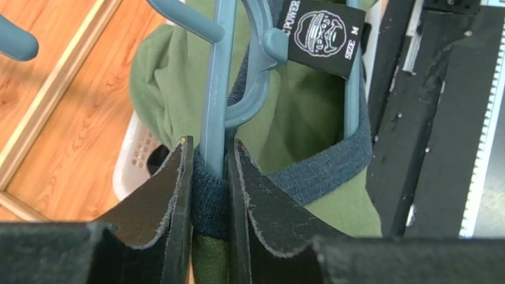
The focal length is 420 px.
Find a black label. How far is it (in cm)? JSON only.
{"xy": [320, 25], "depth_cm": 19.5}
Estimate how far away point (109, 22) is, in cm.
73.0
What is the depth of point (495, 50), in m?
0.544
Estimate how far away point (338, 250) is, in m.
0.033
